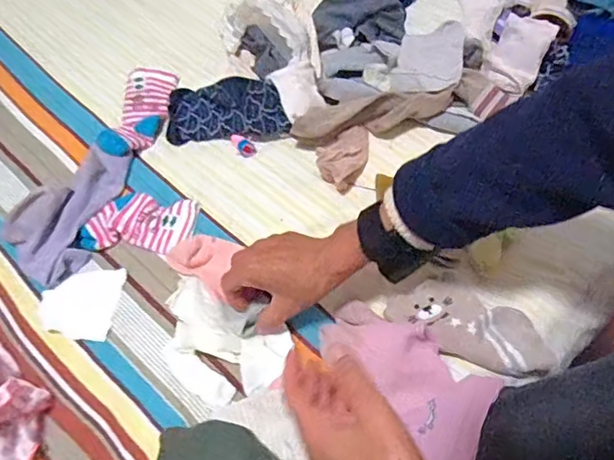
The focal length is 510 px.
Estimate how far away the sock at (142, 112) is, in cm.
64.4
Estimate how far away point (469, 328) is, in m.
0.446
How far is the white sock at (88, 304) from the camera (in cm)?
51.2
